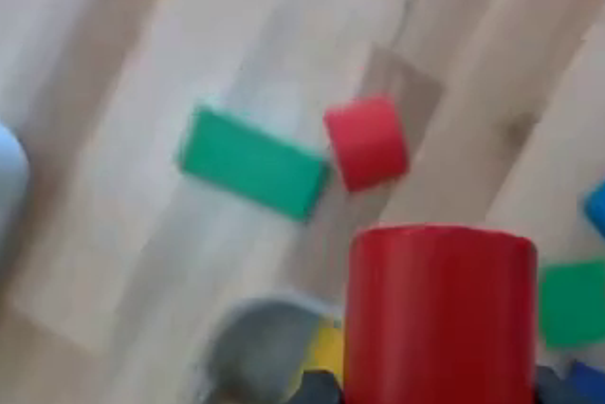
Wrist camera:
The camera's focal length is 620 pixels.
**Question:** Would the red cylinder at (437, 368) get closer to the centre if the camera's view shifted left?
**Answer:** no

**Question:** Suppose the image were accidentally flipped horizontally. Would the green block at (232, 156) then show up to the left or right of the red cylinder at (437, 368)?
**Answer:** right

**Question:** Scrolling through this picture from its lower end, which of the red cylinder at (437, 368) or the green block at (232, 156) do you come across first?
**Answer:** the red cylinder

